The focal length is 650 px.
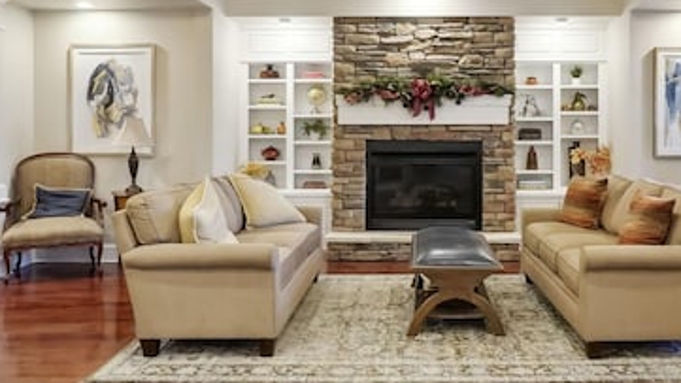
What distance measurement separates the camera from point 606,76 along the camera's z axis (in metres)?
6.89

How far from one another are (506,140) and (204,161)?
124 inches

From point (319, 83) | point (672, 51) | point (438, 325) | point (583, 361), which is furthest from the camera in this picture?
point (319, 83)

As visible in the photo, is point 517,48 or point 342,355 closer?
point 342,355

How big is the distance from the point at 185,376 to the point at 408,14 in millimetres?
4381

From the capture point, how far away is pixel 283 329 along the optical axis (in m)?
4.33

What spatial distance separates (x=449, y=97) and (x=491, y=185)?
42.0 inches

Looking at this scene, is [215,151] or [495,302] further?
[215,151]

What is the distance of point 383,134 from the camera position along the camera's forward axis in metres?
7.13

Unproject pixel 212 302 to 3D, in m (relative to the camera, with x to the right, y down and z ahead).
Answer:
(-0.72, 0.63, 3.94)

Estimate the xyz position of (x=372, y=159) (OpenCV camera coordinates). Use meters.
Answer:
(0.37, -0.36, 7.22)

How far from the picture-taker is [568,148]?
7156 millimetres

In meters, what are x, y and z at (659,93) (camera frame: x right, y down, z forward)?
(3.22, -0.98, 6.21)

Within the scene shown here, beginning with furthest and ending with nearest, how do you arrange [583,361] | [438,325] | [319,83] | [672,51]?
[319,83] > [672,51] > [438,325] > [583,361]

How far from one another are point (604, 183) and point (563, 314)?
1568 mm

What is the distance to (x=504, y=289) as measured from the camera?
534 cm

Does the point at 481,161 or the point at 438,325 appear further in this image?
the point at 481,161

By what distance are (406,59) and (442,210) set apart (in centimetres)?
171

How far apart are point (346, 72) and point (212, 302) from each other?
3.81 meters

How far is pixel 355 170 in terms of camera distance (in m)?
7.21

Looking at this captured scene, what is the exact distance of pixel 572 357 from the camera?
3.71 metres

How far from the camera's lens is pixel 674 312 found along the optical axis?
358cm

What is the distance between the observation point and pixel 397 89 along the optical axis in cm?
697
